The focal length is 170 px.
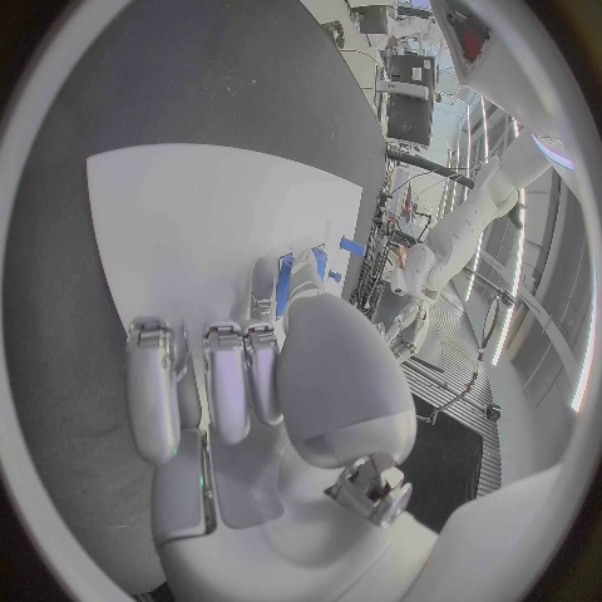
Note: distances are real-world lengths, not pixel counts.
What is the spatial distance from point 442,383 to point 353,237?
3.178 feet

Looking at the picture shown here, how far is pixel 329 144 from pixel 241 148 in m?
0.134

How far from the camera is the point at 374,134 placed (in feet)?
0.992

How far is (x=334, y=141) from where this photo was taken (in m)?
0.178

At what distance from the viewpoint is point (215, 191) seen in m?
0.086

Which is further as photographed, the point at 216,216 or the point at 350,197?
the point at 350,197

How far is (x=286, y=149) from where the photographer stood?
0.122 meters

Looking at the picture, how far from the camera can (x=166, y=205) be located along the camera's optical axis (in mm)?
66

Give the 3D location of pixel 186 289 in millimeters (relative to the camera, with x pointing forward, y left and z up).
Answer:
(91, 67, 6)

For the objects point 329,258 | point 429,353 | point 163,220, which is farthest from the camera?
point 429,353

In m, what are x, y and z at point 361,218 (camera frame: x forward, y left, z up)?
(0.392, -0.169, 0.167)

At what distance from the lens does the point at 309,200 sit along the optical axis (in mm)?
169

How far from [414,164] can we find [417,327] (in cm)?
43.9

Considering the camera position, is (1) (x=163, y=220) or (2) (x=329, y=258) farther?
(2) (x=329, y=258)

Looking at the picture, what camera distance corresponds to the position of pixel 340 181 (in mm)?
221

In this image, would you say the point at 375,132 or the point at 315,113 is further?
the point at 375,132

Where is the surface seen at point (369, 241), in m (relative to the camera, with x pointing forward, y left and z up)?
(0.576, -0.274, 0.176)

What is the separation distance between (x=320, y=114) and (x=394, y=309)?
91.0cm

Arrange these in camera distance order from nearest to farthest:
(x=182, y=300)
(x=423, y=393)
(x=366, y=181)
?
(x=182, y=300)
(x=366, y=181)
(x=423, y=393)

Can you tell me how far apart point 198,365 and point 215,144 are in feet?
0.396

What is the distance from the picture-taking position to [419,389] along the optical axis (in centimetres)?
101.6

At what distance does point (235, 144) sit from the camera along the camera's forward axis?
8.5 cm
